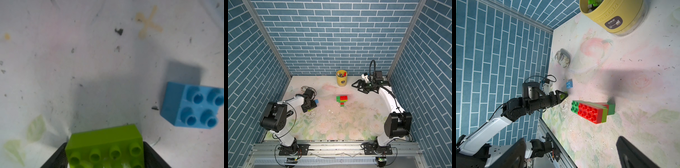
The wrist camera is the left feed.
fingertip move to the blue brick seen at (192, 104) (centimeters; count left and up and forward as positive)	[-6.7, 4.6, -0.3]
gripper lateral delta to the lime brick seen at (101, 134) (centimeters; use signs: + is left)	0.3
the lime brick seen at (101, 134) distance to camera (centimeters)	8.4
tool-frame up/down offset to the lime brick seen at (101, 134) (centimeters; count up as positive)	1.7
